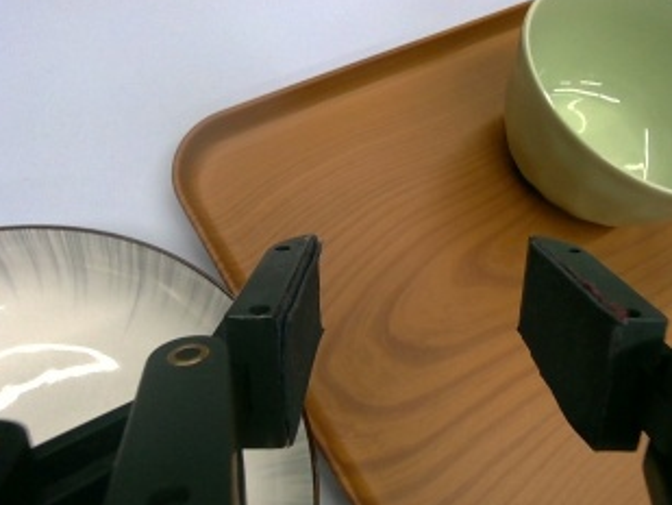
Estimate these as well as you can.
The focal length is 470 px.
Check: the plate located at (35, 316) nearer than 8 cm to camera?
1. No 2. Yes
1
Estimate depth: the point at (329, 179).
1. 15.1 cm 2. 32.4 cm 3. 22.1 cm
3
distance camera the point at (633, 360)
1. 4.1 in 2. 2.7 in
2
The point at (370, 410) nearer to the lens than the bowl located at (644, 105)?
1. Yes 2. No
1
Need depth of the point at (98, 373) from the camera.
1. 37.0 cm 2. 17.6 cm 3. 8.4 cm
2
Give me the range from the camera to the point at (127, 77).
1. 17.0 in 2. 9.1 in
2
